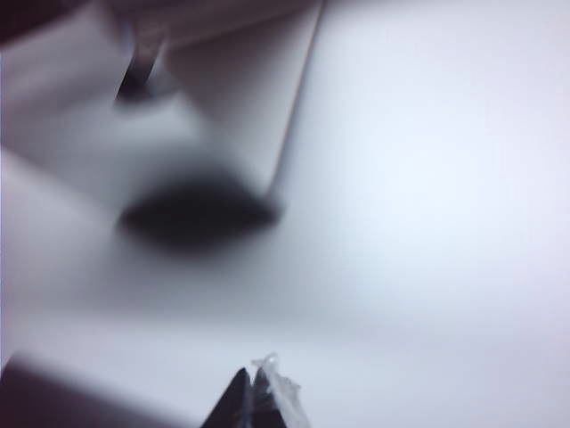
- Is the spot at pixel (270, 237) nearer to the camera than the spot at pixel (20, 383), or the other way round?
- The spot at pixel (270, 237)
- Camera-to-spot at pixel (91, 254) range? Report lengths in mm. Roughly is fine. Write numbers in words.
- Four hundred fifteen millimetres
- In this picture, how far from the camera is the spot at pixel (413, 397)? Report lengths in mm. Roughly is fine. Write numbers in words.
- Two hundred forty-one millimetres
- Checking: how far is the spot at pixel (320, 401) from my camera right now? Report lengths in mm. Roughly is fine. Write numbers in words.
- Two hundred sixty-five millimetres
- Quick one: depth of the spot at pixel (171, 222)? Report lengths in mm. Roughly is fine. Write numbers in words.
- Three hundred eighty millimetres
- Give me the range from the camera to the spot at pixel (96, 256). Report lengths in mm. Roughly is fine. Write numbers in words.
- Four hundred ten millimetres
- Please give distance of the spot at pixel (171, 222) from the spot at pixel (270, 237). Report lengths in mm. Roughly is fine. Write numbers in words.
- One hundred eleven millimetres
